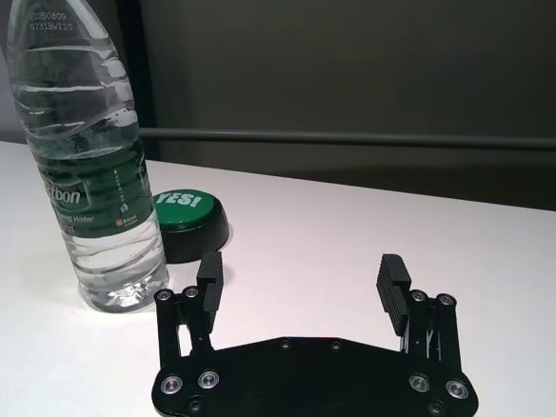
Of point (376, 388) and point (230, 323), is the latter farther from the camera? Reply YES or NO.
YES

So how far is point (381, 330) from point (376, 388)? A rough figure will do.
My estimate is 18 centimeters.

Based on this photo, what's the distance between point (230, 323) and point (472, 1)? A rough figure will do.
80 centimeters or so.

What distance is there between point (27, 261) and point (426, 414)? A rough figure will do.
roughly 36 centimeters

